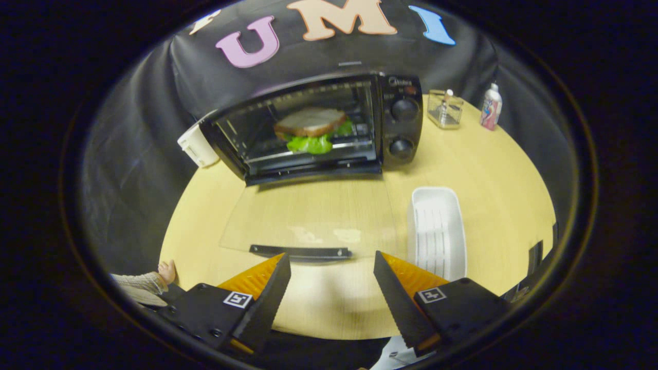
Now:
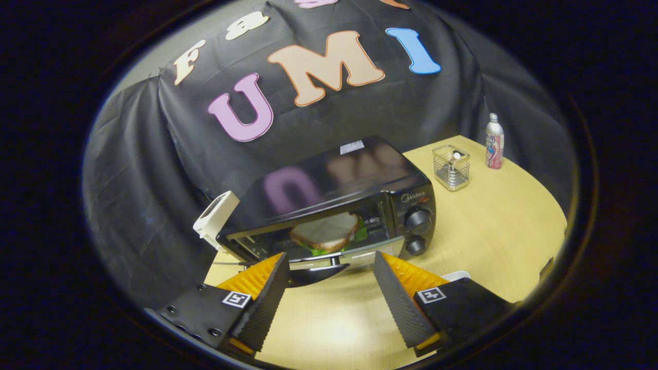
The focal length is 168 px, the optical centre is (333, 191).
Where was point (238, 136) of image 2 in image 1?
[239, 63]
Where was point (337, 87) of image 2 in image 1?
[348, 31]
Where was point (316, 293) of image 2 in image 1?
[287, 198]
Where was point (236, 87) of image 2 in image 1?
[249, 26]
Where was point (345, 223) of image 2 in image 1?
[331, 115]
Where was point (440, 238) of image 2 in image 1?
[425, 160]
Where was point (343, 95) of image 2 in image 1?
[352, 38]
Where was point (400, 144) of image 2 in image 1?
hidden
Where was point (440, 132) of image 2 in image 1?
[441, 88]
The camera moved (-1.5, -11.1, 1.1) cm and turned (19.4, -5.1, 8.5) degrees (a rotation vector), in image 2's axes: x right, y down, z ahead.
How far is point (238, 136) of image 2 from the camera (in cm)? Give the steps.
Match in image 1: (239, 63)
Lens distortion: too large to triangulate
Depth ≈ 61.9 cm
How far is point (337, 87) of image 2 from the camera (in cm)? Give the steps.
Match in image 1: (348, 31)
Lens distortion: too large to triangulate
Depth ≈ 50.4 cm
